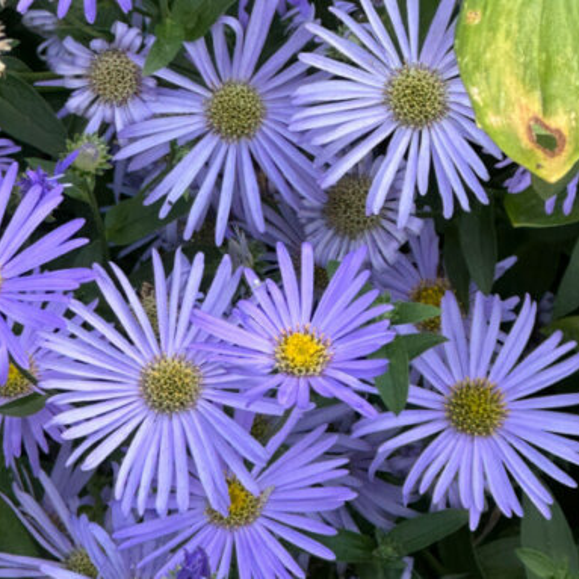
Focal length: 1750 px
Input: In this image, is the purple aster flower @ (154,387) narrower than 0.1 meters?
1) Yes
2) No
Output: 1) Yes
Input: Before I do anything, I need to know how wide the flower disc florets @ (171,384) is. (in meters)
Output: 0.012 meters
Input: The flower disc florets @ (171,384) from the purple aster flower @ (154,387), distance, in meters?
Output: 0.004 meters
